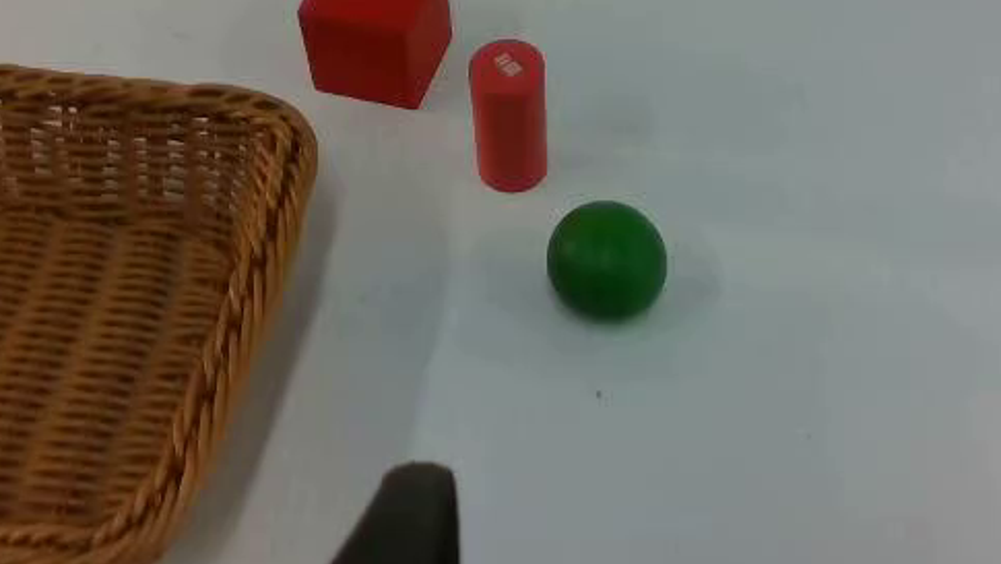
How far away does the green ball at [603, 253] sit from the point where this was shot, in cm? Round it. Estimated at 44 cm.
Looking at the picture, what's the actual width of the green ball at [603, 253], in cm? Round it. 4 cm wide.
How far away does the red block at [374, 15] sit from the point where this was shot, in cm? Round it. Depth: 51 cm.
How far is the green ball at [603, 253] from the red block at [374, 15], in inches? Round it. I'd say 6 in.
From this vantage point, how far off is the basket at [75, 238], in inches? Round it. 19 in or so.
